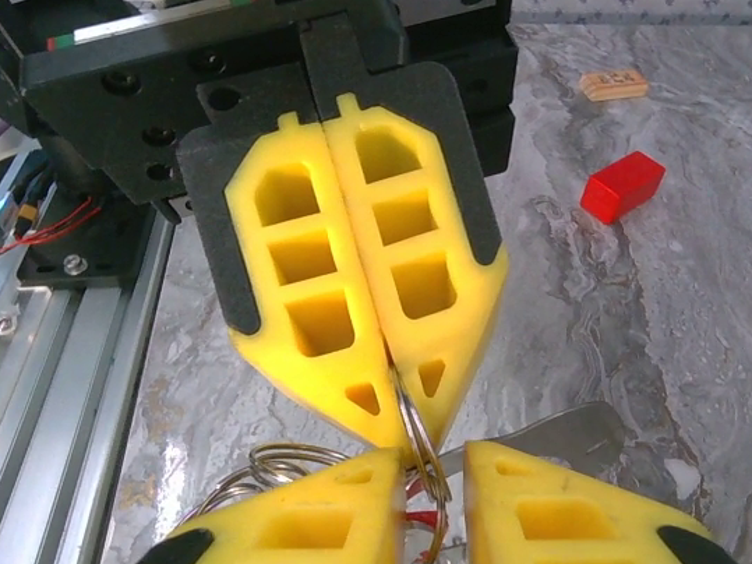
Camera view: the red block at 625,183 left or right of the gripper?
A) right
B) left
A) right
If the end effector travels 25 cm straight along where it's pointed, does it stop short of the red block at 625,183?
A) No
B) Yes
B) Yes
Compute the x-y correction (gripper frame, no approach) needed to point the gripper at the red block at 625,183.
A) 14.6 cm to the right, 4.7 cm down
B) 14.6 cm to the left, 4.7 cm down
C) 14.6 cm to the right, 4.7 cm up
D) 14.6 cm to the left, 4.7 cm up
A) 14.6 cm to the right, 4.7 cm down
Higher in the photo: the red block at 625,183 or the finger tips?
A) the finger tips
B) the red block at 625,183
B) the red block at 625,183
